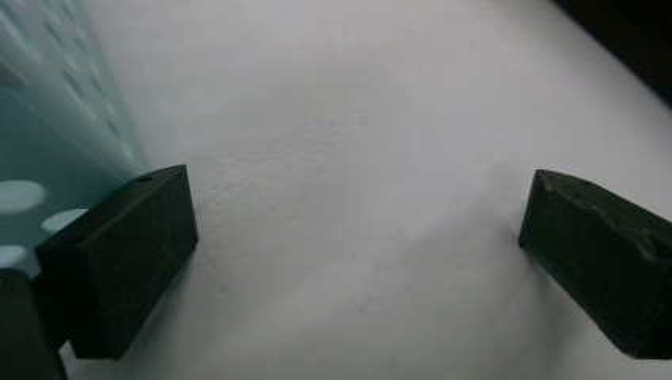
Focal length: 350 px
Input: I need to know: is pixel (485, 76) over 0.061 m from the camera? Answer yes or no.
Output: Yes
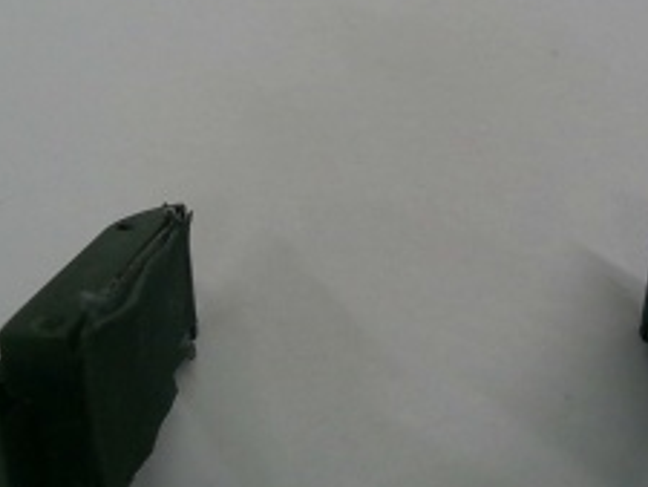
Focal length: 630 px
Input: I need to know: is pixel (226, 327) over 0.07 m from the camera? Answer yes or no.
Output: Yes
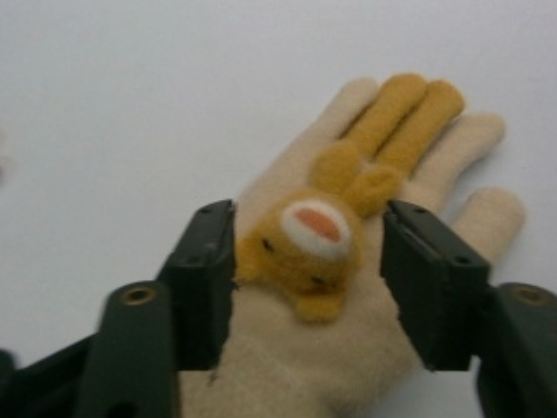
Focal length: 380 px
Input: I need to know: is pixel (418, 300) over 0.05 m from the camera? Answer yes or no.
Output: Yes
